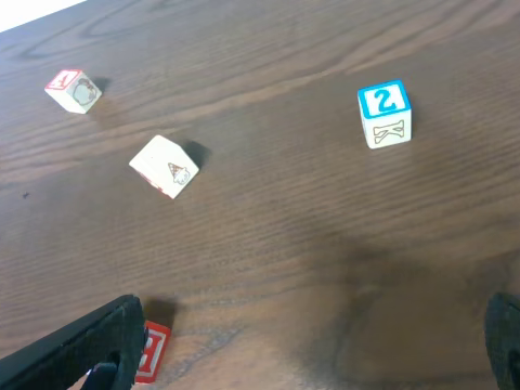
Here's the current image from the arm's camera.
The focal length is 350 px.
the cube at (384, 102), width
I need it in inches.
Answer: 1.2 inches
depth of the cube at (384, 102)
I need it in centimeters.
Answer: 22.3 centimeters
